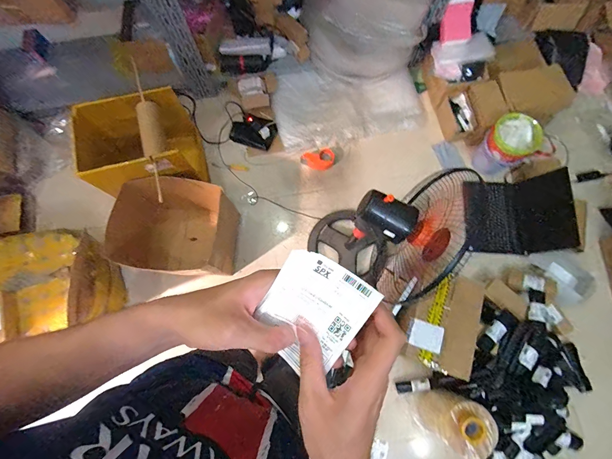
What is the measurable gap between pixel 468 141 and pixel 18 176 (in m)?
2.35

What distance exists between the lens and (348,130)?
1813 millimetres

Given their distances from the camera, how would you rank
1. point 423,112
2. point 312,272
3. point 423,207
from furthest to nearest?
1. point 423,112
2. point 423,207
3. point 312,272

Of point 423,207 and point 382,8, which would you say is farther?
point 382,8

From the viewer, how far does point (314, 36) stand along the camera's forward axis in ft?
5.55

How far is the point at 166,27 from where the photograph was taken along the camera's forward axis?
57.67 inches

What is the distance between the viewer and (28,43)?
1.60m

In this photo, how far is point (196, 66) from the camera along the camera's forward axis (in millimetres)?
1671

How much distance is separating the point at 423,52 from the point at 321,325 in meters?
1.83

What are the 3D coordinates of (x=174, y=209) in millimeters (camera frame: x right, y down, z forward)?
(-606, -91, 1445)

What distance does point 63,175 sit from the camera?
1.68m

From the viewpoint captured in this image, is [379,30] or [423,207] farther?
[379,30]

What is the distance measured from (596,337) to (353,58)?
76.79 inches

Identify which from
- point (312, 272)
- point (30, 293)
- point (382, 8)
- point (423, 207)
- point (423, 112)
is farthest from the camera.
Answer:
point (423, 112)

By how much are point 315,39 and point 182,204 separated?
1138 millimetres

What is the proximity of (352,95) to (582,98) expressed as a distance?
1376mm

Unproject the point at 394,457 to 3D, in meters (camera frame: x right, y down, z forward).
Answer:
(0.390, 1.006, 1.384)

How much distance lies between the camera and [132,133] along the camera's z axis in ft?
4.65

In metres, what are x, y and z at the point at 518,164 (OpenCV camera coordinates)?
(1.110, -0.342, 1.633)

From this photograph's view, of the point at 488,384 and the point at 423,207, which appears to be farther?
the point at 488,384

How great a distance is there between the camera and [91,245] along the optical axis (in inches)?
52.58

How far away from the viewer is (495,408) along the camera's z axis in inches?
50.93

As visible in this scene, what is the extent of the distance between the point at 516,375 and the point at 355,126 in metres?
1.44
